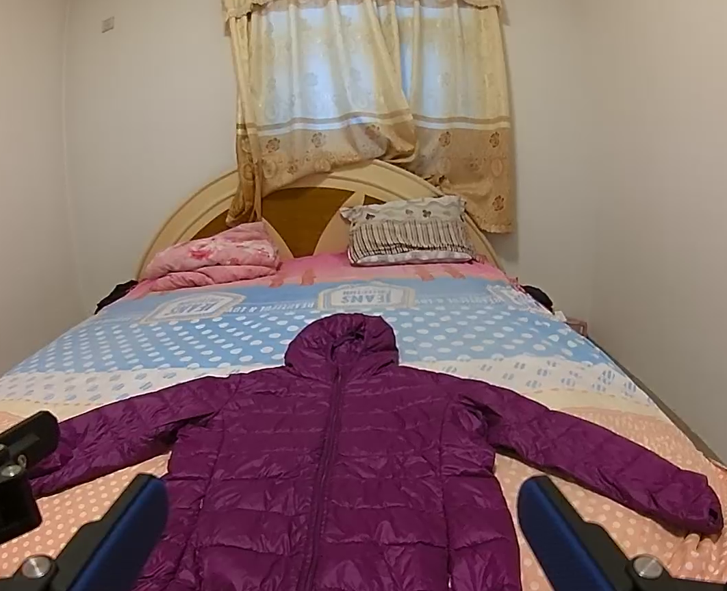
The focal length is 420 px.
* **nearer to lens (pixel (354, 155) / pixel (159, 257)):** pixel (159, 257)
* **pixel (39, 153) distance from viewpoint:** 1.74 m
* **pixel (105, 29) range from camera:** 1.78 m
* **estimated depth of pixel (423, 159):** 2.02 m
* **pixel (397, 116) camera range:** 1.87 m
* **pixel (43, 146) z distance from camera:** 1.77 m
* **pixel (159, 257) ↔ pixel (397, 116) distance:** 1.24 m
